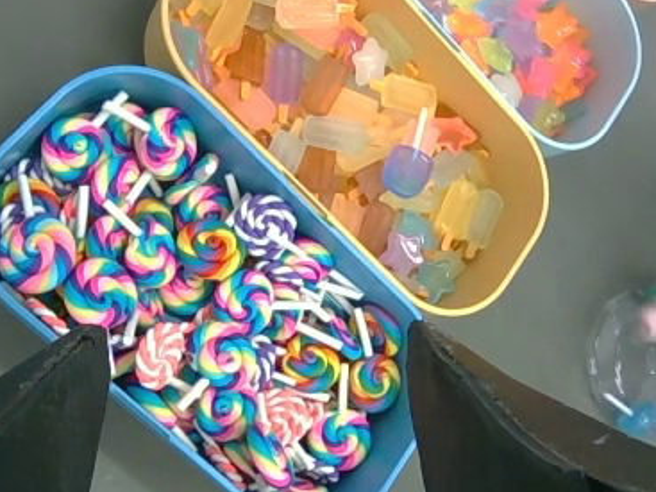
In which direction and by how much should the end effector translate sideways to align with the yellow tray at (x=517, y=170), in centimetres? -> 12.1 cm right, roughly.
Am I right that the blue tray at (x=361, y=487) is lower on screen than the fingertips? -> Yes.
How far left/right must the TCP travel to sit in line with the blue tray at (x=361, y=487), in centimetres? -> That's 4.3 cm right.
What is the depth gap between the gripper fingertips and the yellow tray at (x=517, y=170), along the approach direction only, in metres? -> Around 0.157 m forward.
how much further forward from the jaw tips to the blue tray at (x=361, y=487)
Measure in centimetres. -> Around 2.5 cm forward.
